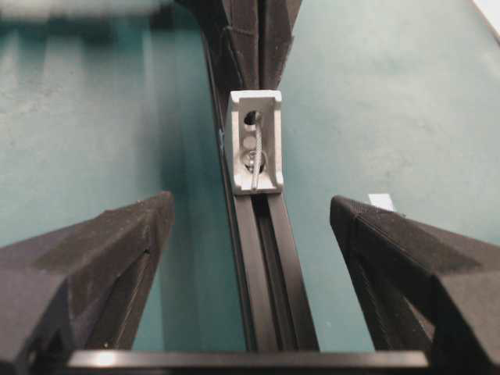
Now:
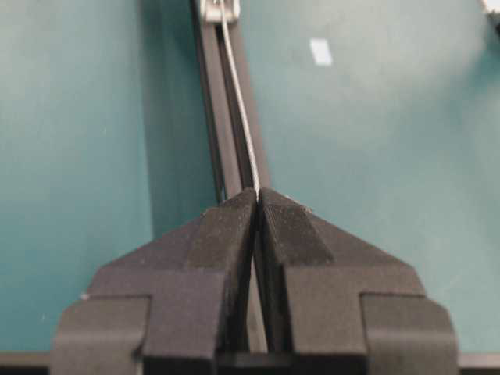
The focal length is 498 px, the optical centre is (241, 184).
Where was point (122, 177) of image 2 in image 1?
out of view
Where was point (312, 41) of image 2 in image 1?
[371, 195]
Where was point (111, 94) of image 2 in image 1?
hidden
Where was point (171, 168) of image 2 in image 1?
out of view
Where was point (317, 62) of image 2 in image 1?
hidden
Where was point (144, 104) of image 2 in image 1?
[164, 296]
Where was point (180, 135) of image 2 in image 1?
[209, 339]
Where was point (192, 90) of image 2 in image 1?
[225, 272]
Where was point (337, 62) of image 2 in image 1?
hidden
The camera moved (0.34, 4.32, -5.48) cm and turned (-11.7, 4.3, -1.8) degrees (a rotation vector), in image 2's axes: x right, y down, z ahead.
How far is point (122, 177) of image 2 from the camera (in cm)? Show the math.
In image 1: out of view, so can't triangulate
Estimated depth ≈ 23.1 cm
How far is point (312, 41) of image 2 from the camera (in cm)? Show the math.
In image 1: (371, 195)
Lens distortion: small
With the camera's turn undone = (371, 195) rotated by (11.7, -4.3, 1.8) degrees = (335, 96)
Parallax in y = 96 - 41 = 55 px
Pixels from centre = 96 - 184 = -88 px
Depth = (focal length × move down - pixels from centre × move ahead) / parallax = (498 × 4.32 - (-88) × (-5.48)) / 55 = (2151.36 - 482.24) / 55 = 1669.12 / 55 = 30.3 cm
